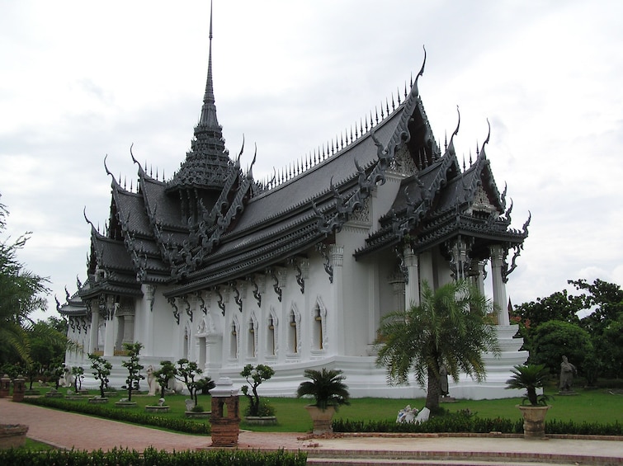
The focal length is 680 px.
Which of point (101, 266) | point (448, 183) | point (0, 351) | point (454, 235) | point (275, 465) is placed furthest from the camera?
point (101, 266)

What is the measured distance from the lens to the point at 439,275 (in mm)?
20266

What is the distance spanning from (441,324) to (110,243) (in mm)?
23352

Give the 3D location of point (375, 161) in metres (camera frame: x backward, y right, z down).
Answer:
(-21.17, 2.01, -2.24)

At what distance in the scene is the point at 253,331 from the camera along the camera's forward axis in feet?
78.4

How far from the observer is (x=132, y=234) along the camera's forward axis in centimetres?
3081

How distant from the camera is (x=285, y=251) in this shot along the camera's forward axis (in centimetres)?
2055

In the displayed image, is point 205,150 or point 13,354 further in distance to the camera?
point 205,150

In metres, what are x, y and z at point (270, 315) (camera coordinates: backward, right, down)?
(-22.88, -1.39, 2.78)

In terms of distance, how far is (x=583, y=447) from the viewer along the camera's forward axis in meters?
8.68

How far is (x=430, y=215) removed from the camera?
19391 millimetres

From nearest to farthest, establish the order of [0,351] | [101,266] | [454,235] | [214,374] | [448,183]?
[0,351] < [454,235] < [448,183] < [214,374] < [101,266]

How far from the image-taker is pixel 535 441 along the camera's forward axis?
938 centimetres

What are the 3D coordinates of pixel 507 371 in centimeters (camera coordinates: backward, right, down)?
(-1647, 475, 336)

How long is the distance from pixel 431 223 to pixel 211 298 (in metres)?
10.9

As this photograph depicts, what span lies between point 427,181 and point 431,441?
1207 centimetres

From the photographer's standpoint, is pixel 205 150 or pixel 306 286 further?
pixel 205 150

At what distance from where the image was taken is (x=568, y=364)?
661 inches

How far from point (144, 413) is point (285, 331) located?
25.9ft

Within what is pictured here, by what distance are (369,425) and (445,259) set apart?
1007 centimetres

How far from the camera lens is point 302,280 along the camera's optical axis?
2112 cm

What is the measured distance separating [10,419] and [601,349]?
1573 centimetres

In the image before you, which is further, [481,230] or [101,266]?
[101,266]
